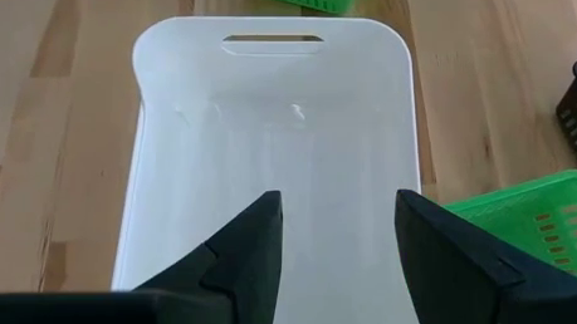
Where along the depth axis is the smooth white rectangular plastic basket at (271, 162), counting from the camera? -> 11.3 inches.
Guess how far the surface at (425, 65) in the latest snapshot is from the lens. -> 12.1 inches.
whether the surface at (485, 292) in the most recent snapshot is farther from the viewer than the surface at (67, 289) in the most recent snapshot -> No.
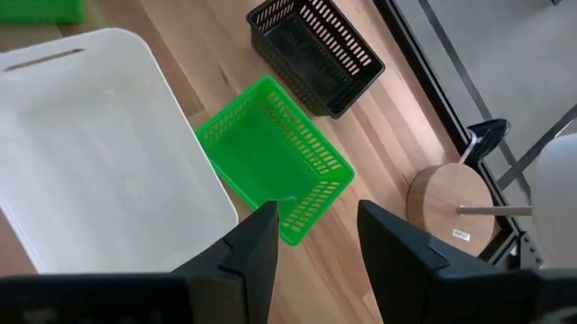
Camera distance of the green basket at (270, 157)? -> 14.3 inches.
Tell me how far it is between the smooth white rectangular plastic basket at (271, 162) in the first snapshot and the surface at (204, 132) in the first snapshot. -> 2.1 inches.
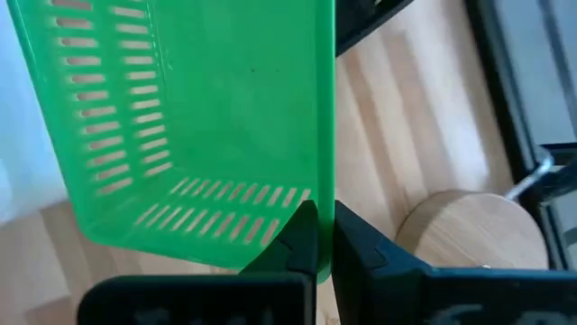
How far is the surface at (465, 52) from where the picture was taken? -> 11.4 inches.
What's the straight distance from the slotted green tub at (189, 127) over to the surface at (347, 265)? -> 5.7 inches.
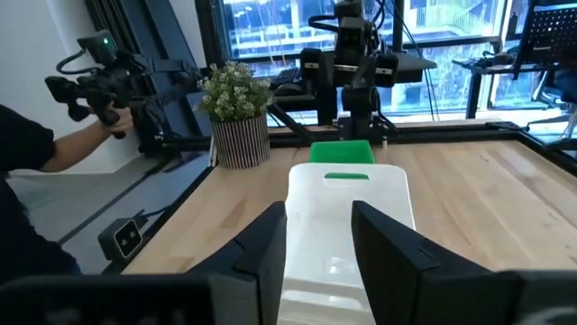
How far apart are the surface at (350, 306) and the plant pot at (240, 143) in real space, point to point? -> 20.0 inches.
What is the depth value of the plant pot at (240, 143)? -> 26.3 inches.
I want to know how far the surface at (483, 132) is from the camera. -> 29.0 inches.
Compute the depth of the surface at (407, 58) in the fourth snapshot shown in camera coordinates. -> 21.6 inches.
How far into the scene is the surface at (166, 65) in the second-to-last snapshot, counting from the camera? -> 7.0 inches.
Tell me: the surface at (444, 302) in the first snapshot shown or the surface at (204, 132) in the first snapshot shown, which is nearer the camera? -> The surface at (444, 302) in the first snapshot shown.
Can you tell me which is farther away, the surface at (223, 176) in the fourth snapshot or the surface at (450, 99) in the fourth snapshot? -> The surface at (450, 99) in the fourth snapshot.
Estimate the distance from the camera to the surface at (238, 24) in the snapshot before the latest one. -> 6.3 inches.
